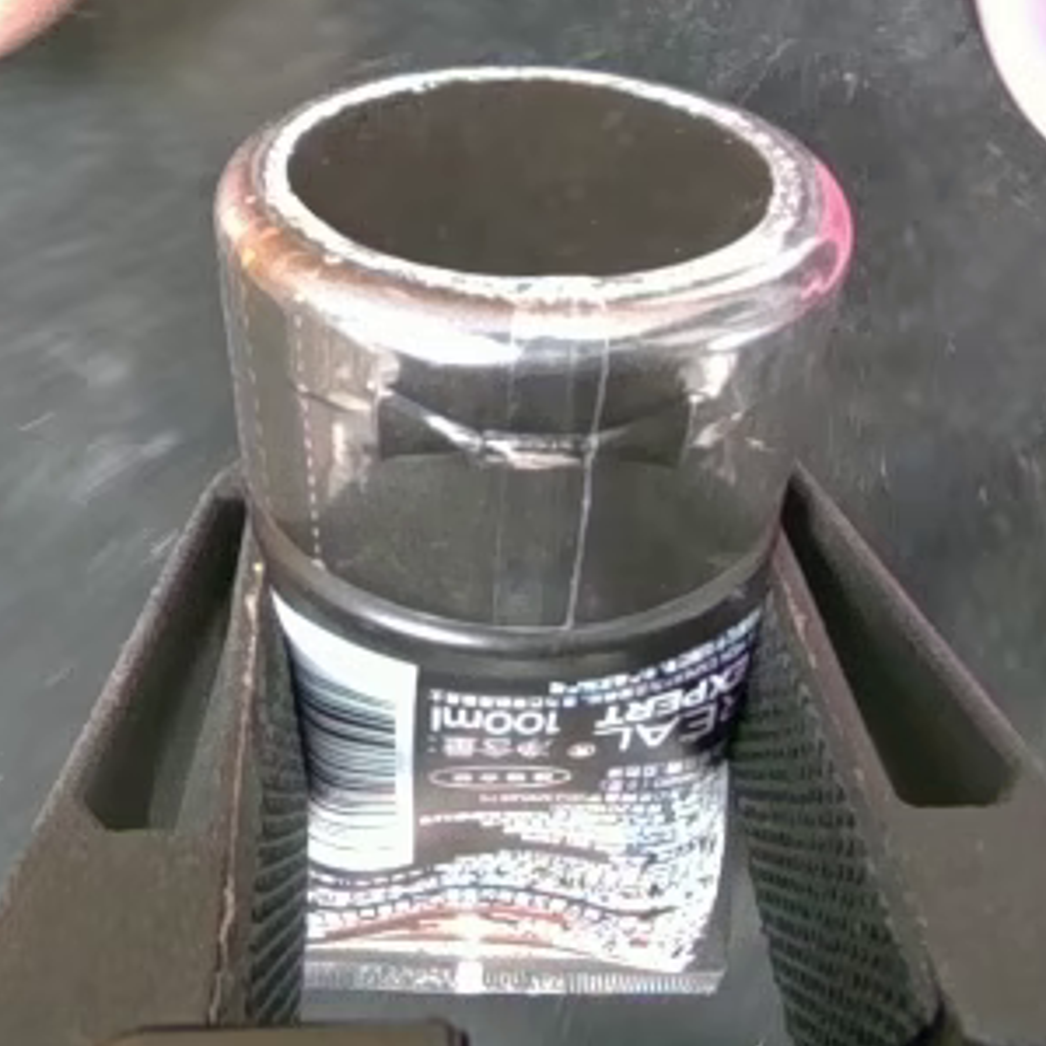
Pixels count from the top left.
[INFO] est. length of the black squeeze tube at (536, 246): 3.4 inches
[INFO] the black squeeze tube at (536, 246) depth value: 3.5 inches
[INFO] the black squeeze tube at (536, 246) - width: 1.6 inches
